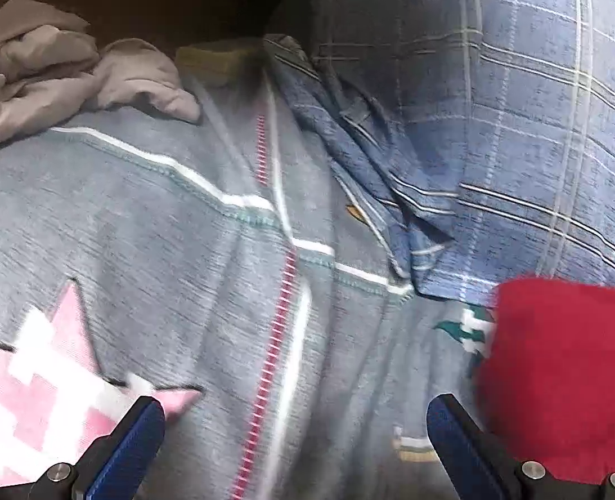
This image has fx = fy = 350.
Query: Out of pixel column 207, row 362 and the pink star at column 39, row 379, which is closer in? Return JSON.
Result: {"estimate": "pink star at column 39, row 379"}
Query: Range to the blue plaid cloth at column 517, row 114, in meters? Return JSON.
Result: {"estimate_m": 0.269}
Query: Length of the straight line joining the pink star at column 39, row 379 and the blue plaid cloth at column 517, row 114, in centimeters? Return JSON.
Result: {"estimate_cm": 37.7}
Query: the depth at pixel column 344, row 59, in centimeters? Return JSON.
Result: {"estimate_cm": 29.8}
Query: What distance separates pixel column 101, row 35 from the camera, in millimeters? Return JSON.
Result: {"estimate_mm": 202}
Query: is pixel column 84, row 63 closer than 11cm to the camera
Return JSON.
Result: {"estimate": false}
